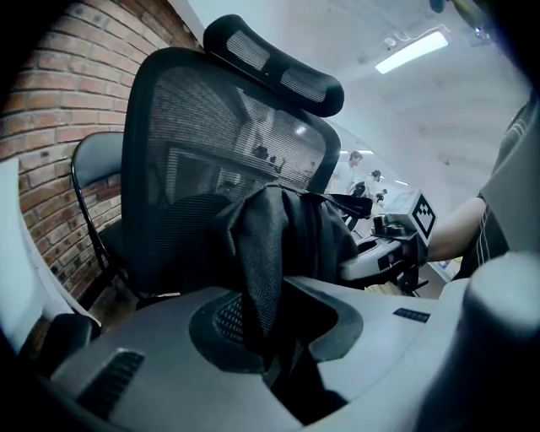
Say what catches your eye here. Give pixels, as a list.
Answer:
- bag strap [262,279]

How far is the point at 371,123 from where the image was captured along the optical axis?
210.9 centimetres

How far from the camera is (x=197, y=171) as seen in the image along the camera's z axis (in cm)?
19.5

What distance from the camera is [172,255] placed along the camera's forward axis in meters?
0.211

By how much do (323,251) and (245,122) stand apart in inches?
10.30

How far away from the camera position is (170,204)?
0.188 meters

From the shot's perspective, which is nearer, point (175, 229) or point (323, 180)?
point (175, 229)

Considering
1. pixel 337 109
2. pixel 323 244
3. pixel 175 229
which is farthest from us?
pixel 337 109

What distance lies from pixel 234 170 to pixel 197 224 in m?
0.126

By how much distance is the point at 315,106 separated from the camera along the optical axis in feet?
0.846

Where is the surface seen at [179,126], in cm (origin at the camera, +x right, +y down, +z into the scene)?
(-14.7, -14.5, 15.5)

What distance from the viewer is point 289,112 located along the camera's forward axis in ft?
0.843

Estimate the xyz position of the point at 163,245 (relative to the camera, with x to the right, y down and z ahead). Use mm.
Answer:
(-203, 57, 197)

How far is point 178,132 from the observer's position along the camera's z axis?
0.158 m

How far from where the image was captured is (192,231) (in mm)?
223

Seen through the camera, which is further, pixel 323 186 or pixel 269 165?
pixel 323 186

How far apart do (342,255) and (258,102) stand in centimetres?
32.4

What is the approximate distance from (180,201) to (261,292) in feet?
0.675
